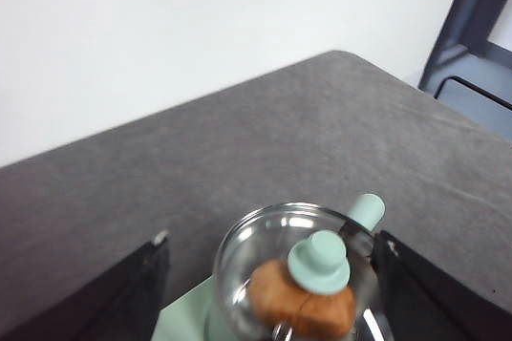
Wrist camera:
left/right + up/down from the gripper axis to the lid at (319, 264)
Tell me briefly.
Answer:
You'd move 34 mm right and 126 mm down.
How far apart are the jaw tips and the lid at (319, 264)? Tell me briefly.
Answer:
Distance is 210 mm.
